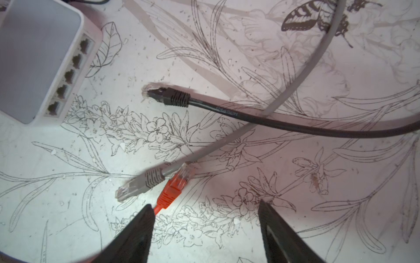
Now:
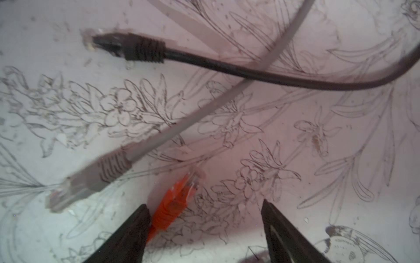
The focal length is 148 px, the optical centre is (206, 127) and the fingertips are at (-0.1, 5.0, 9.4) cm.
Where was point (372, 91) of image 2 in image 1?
[387, 139]
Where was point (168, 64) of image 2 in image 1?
[191, 107]
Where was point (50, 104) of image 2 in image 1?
[120, 124]
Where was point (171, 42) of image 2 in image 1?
[194, 91]
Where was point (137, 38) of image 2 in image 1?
[172, 91]
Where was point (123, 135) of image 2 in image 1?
[157, 149]
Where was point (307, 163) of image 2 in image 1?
[304, 197]
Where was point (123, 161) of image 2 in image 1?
[160, 175]
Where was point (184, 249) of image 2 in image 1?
[187, 241]
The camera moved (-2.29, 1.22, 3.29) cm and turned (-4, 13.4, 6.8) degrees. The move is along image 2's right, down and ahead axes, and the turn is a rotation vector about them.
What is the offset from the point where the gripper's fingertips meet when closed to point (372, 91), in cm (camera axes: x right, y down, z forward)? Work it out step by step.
Same point in image 1: (387, 139)
Lens distortion: small
Corrected for the turn = (387, 139) rotated by (4, -13.4, -6.8) degrees = (319, 112)
Parallax in x = 319 - 372 = -53 px
Pixels from centre = 319 - 206 = 113 px
Depth = (focal length × move right - pixels from centre × move ahead) / parallax = (148 × (-2.29) - 113 × 3.29) / (-53) = (-338.92 - 371.77) / (-53) = -710.69 / (-53) = 13.4 cm
Right of the camera ≈ 15.1 cm
Down from the camera ≈ -3.1 cm
From the fingertips = (right, down, depth) - fingertips = (15.1, -3.1, 13.4) - (-0.1, 5.0, 9.4) = (15.2, -8.1, 4.0) cm
If I closed now, would that point be between the fingertips? no
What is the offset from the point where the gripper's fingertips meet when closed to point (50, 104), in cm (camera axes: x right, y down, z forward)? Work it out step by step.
Same point in image 1: (120, 124)
Lens distortion: small, but non-square pixels can throw off triangulation
Depth by eye ≈ 8.6 cm
Right of the camera = (x - centre x) × depth / focal length = (50 - 206) × 8.6 / 148 = -9.1 cm
Down from the camera = (y - centre y) × depth / focal length = (104 - 127) × 8.6 / 148 = -1.3 cm
From the fingertips = (right, down, depth) - fingertips = (-9.1, -1.3, 8.6) - (-0.1, 5.0, 9.4) = (-9.0, -6.3, -0.8) cm
If I closed now, would that point be between the fingertips? no
